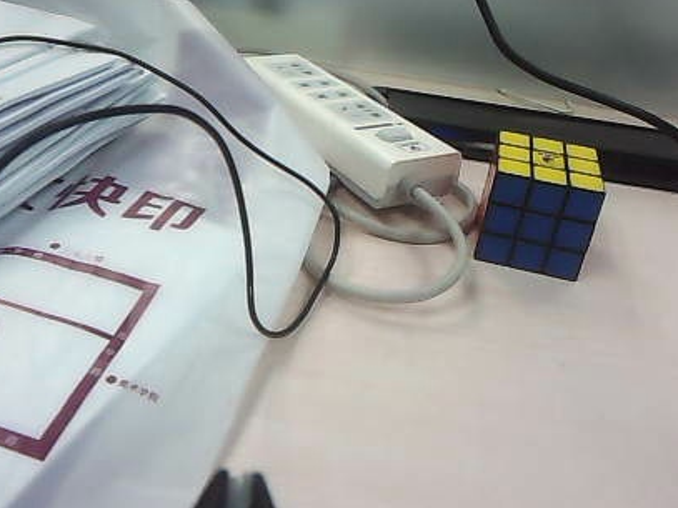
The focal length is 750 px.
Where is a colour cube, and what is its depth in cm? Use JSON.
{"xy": [543, 192], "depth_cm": 40.2}
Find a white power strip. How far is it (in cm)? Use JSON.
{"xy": [382, 155], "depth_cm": 43.5}
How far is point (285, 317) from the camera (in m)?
0.37
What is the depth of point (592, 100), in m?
0.67
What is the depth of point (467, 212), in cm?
46.9
